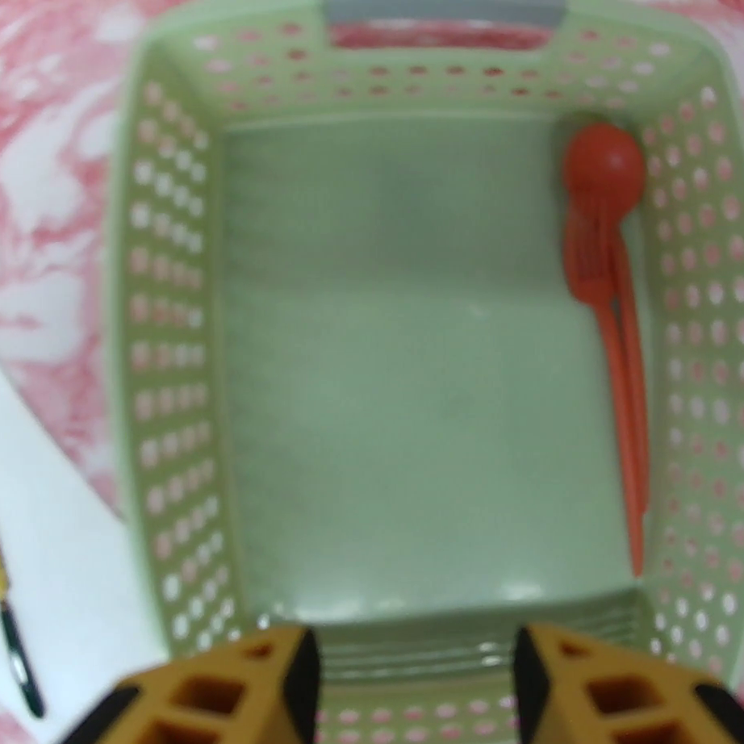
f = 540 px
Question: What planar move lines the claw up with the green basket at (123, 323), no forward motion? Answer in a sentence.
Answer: Aligning the claw with the green basket at (123, 323) in the gripper's own frame takes 9.2 cm to the left and 3.6 cm up.

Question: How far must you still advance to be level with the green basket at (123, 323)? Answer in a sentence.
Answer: The green basket at (123, 323) lies ahead of the gripper tips, along the gripper axis, by 8.0 cm.

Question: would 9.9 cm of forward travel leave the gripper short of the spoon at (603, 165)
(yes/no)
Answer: yes

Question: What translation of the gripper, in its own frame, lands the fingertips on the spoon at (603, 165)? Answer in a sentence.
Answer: Using the gripper's own axes, the move from the fingertips to the spoon at (603, 165) is 7.6 cm to the right, 7.6 cm up and 16.5 cm forward.

